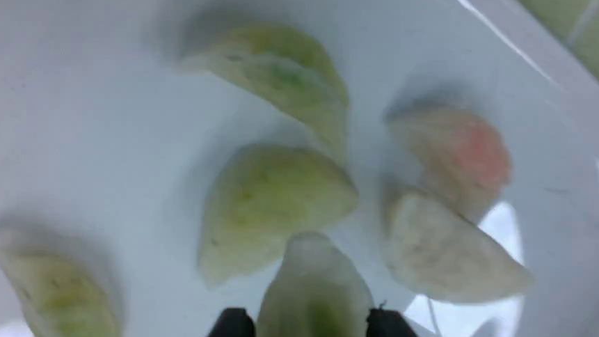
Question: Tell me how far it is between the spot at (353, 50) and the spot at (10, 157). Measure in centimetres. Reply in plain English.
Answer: The segment joining the spot at (353, 50) and the spot at (10, 157) has a length of 11.3 cm.

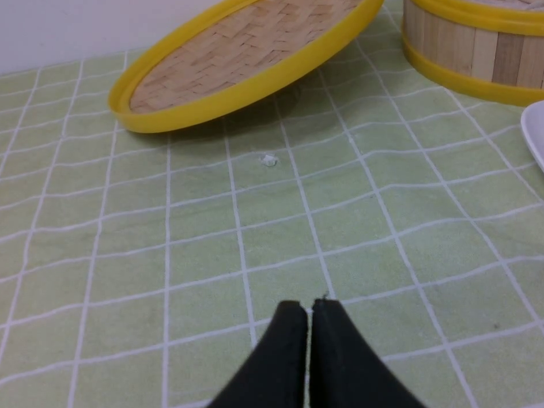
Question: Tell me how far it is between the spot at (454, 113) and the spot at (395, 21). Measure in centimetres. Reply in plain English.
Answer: The segment joining the spot at (454, 113) and the spot at (395, 21) has a length of 18.2 cm.

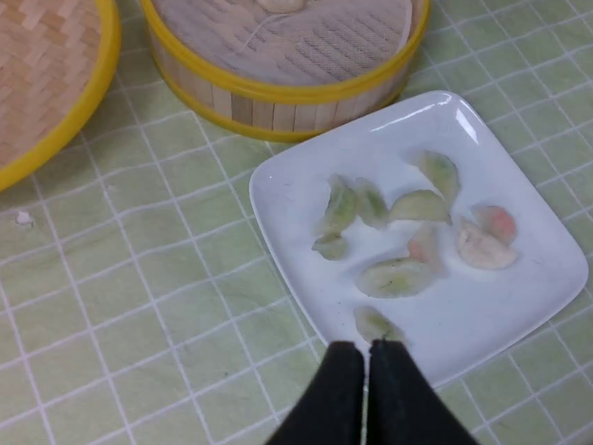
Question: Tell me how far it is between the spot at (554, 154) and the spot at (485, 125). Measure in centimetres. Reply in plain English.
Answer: The segment joining the spot at (554, 154) and the spot at (485, 125) has a length of 8.1 cm.

